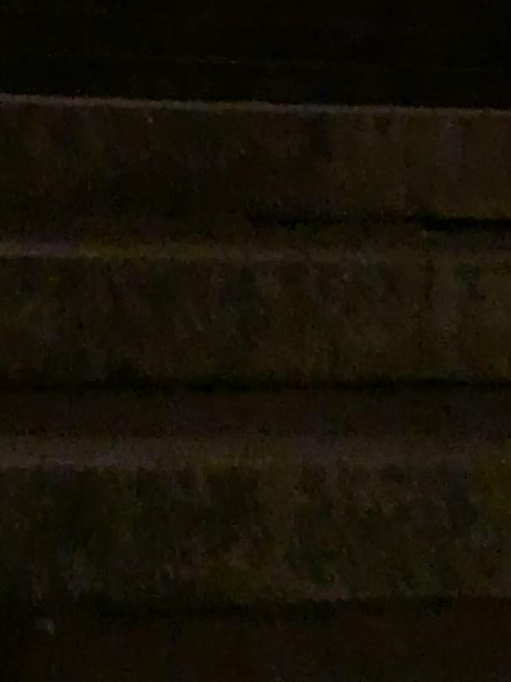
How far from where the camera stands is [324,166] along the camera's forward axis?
202cm

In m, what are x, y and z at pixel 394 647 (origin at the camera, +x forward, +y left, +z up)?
(1.36, -0.14, -0.31)

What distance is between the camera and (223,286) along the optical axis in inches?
66.0

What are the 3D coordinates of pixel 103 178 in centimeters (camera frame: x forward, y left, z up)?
(193, 22, 23)

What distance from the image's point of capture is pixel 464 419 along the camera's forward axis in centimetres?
160

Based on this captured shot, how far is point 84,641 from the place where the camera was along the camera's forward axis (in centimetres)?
134

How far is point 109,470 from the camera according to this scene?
1382 millimetres

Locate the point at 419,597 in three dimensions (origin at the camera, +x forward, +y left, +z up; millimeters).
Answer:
(1448, -175, -274)

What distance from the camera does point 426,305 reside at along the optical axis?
1.72m

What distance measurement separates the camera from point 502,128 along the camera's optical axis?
212 cm

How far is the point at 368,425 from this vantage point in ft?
5.12

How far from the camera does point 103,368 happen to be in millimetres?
1651
